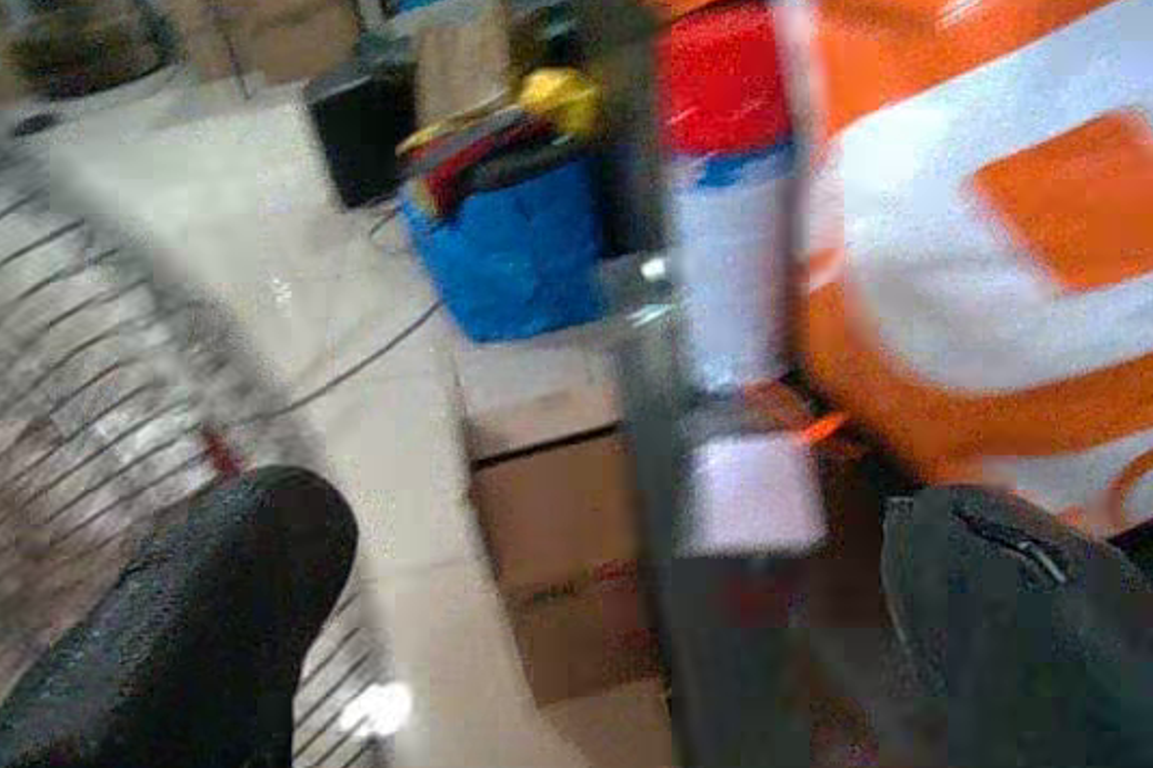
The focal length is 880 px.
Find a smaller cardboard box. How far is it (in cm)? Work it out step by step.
Location: (549, 460)
Edge pixels: (531, 402), (600, 691)
Apparent span = √((600 − 531)² + (691 − 402)²) = 297 px
Real span ≈ 35.7 cm
Distance from the camera = focal length × real span ÷ apparent span = 880 × 35.7 ÷ 297 = 105.8 cm
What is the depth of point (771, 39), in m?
0.377
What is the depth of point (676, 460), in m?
0.493
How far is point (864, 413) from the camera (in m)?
0.409
